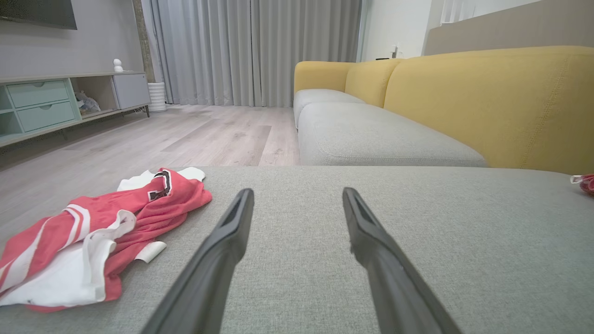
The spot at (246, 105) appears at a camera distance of 11.8 ft.
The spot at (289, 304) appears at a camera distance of 0.6 ft.
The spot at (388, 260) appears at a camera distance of 0.2 ft.
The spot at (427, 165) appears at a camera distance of 2.2 ft.
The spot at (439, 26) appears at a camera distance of 4.9 ft.
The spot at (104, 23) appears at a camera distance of 7.5 ft.
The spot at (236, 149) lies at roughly 5.5 ft from the camera.
